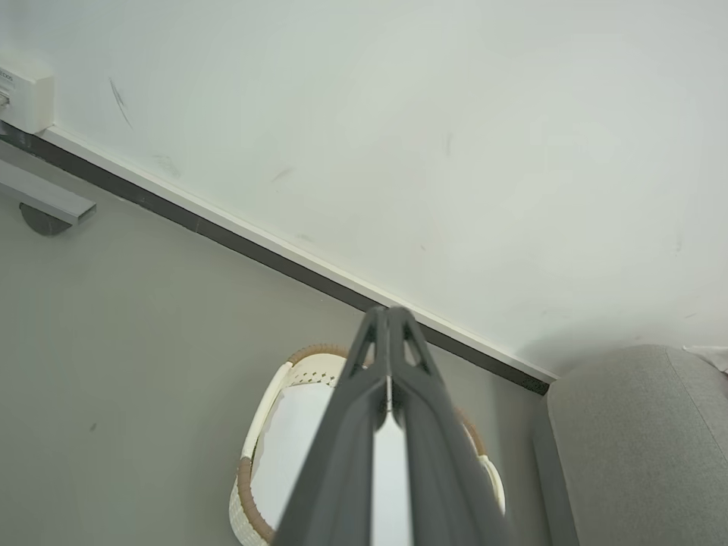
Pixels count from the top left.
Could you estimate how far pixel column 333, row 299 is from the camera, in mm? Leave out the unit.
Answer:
763
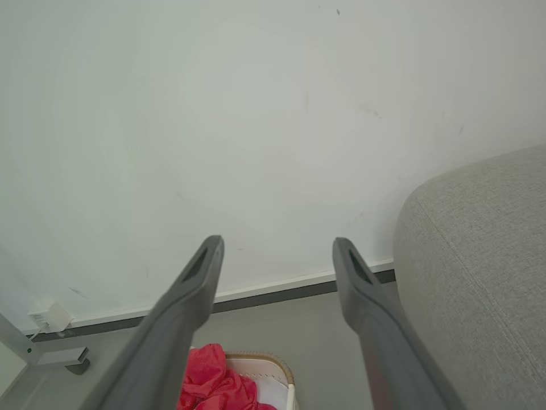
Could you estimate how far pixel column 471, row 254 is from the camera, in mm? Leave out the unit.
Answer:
280
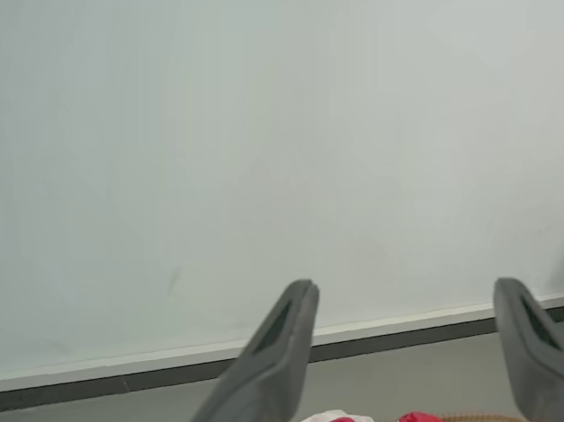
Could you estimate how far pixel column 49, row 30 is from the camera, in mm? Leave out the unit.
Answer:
503
